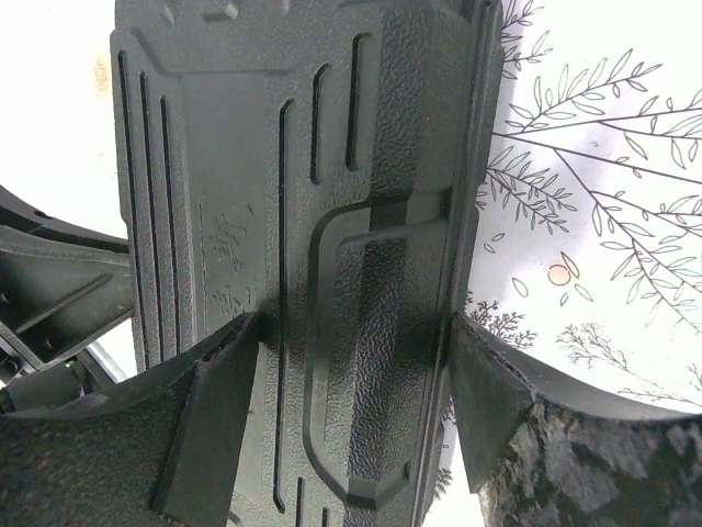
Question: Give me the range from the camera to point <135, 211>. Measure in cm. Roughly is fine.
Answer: 18 centimetres

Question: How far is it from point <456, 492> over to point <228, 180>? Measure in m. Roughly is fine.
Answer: 0.16 metres

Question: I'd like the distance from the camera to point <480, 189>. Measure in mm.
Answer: 154 millimetres

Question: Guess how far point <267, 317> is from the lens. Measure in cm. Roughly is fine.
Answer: 14 centimetres

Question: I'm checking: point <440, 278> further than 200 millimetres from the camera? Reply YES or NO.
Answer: NO

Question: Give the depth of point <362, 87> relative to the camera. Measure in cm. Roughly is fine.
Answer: 10 centimetres

